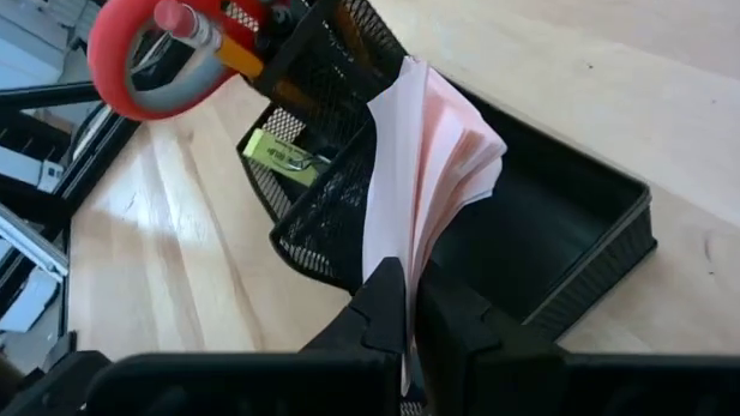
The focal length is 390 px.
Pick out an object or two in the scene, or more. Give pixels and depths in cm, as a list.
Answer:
- organizer (605, 248): 10.5 cm

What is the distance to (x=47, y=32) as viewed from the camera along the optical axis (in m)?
4.056

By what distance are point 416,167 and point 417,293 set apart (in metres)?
0.033

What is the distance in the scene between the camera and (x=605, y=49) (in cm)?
17.7

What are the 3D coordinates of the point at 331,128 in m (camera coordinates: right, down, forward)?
(-0.017, -0.034, 0.169)

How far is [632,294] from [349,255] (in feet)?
0.386

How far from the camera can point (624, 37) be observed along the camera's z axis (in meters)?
0.174

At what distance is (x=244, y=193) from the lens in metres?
0.304

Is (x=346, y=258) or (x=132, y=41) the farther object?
(x=346, y=258)

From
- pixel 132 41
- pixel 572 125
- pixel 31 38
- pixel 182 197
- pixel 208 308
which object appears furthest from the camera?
pixel 31 38

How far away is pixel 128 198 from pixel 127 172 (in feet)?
0.164

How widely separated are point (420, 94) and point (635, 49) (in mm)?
126

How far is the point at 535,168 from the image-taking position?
0.162 m

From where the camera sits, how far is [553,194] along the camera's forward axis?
0.535 feet

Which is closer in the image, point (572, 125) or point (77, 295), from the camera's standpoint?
point (572, 125)

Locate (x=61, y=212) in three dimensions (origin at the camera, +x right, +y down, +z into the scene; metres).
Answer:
(-0.419, 0.006, 0.522)

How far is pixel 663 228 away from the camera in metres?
0.140

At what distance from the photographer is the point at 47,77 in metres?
4.035
